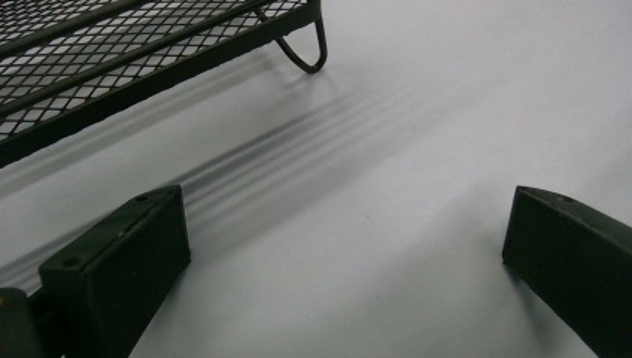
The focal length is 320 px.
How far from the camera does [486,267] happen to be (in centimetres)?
9.7

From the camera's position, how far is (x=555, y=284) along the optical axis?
2.77 inches

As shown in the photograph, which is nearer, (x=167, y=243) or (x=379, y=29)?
(x=167, y=243)

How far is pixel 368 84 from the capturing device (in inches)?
4.87

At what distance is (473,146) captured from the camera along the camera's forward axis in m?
0.113

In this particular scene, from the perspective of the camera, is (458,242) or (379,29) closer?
(458,242)

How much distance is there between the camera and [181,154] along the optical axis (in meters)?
0.111

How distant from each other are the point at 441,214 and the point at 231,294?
0.069 meters

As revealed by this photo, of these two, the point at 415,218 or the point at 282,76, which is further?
the point at 282,76

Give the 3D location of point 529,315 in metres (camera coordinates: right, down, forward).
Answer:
(0.061, 0.039, 0.091)

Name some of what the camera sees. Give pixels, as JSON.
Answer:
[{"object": "black wire rack", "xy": [112, 60]}]

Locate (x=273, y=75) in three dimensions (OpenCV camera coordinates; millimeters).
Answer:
(-17, -40, 125)

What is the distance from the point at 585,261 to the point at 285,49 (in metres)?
0.103

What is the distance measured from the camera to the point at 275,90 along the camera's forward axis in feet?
0.402

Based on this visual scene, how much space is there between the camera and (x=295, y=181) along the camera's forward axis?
4.23 inches

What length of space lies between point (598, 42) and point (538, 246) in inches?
4.51

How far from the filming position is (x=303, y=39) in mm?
133

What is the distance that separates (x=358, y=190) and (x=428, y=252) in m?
0.029
